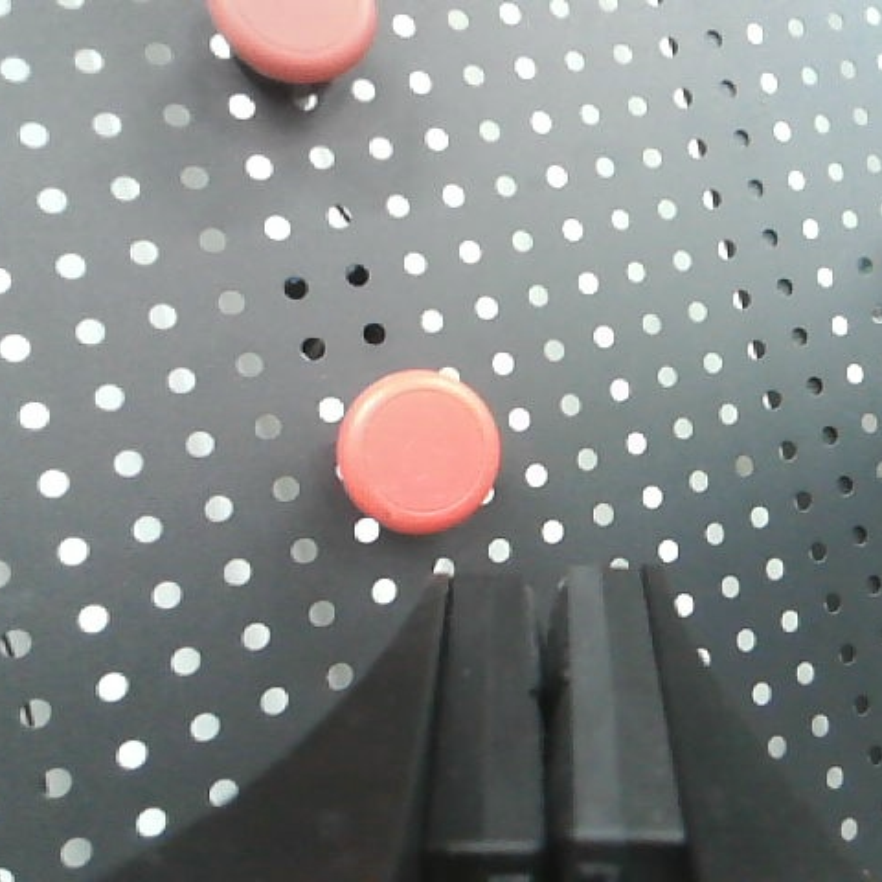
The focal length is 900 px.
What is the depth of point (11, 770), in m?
0.203
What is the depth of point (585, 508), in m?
0.254
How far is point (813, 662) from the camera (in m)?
0.276
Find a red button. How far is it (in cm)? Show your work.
Position in the image: (419, 451)
Opposite edges: (335, 452), (500, 452)
Size in the image = 500 − 335 = 165 px
True size ≈ 3.9 cm
Depth = focal length × true size ÷ size in the image = 900 × 3.9 ÷ 165 = 21.3 cm
